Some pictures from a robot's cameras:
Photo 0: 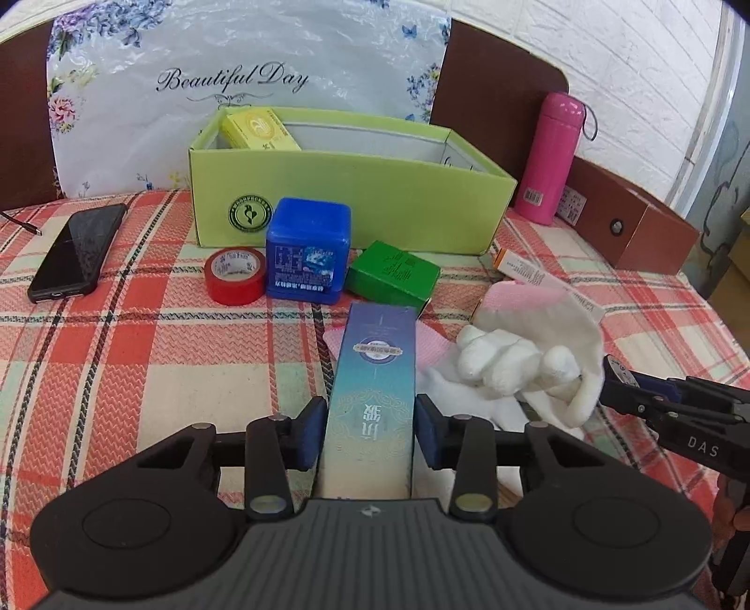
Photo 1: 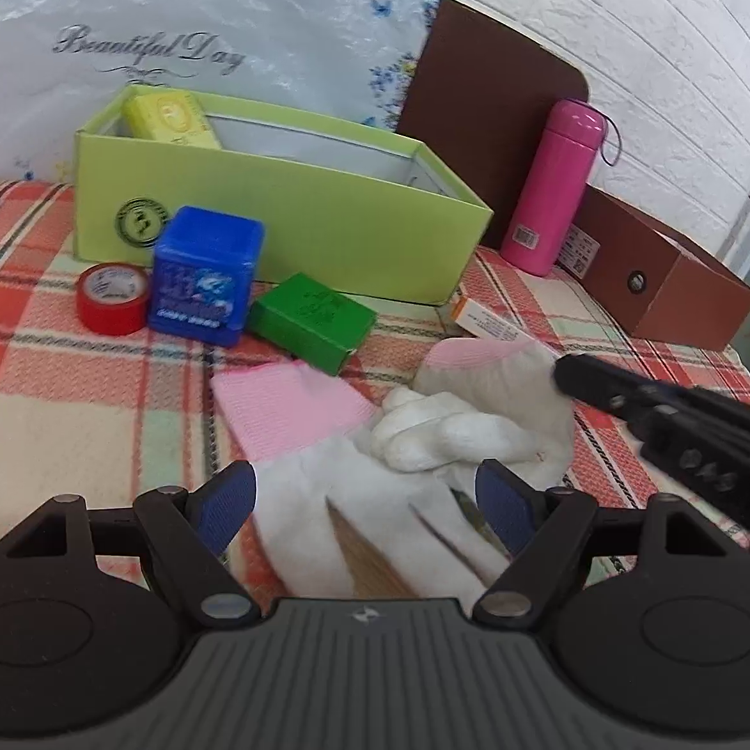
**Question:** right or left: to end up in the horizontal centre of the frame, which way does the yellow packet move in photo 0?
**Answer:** right

